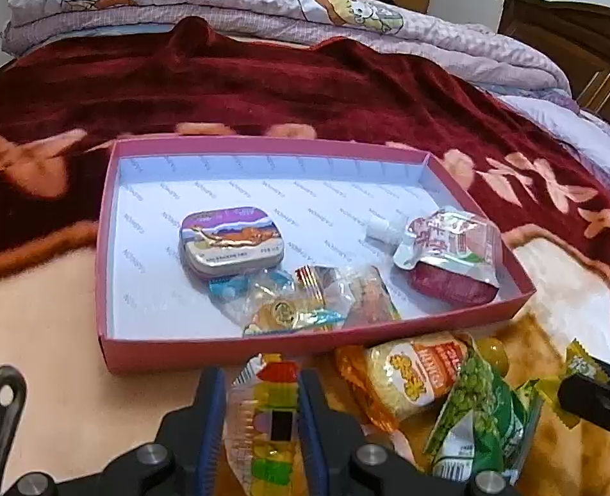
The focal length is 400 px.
For this image, determine the depth of the spot at pixel (153, 343). Tell me briefly.
About 153 millimetres.
Say whether the spot at pixel (400, 276) sits closer to the lens than the spot at pixel (197, 225) does. (Y/N)
N
Distance of the spot at pixel (436, 104) from the lens? Tell me briefly.
Its depth is about 682 millimetres.
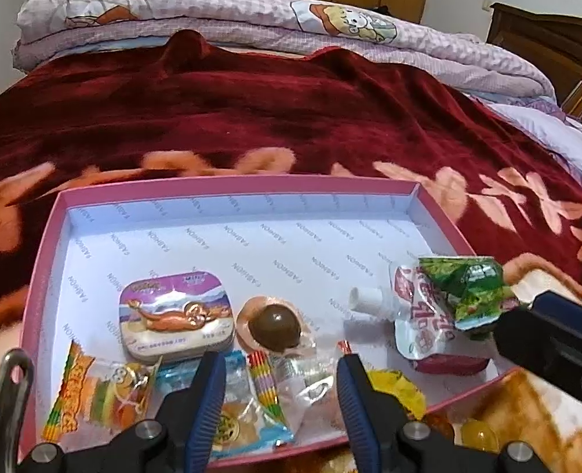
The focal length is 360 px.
For this image, determine the depth of the spot at pixel (39, 305). Tell me briefly.
About 150 millimetres.
Say whether the spot at pixel (397, 8) sits closer to the lens than the spot at pixel (47, 9) does. (Y/N)
N
Distance of the spot at pixel (93, 84) from the lens? Tell me briefly.
Its depth is about 488 millimetres.
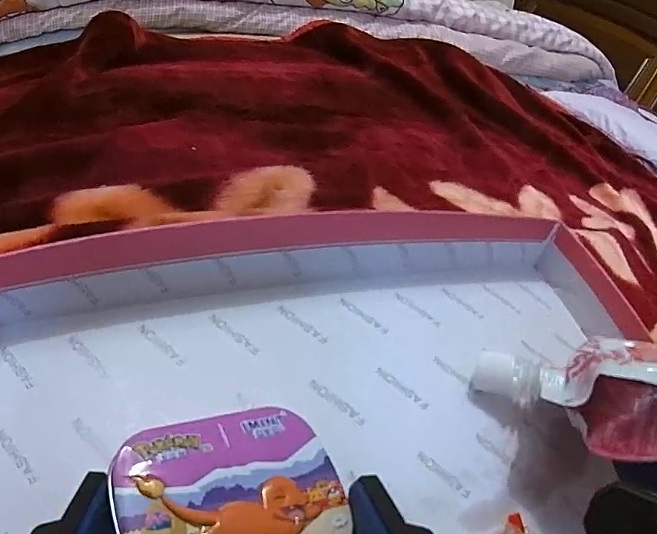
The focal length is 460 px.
For this image, determine the depth of the spot at pixel (78, 18). Tell me briefly.
About 672 millimetres.
Say whether the spot at pixel (161, 7) sits closer to the lens than the spot at pixel (568, 267) does. (Y/N)
N
Distance of the spot at pixel (282, 164) from the lens? Tell me briefly.
Its depth is about 290 millimetres.
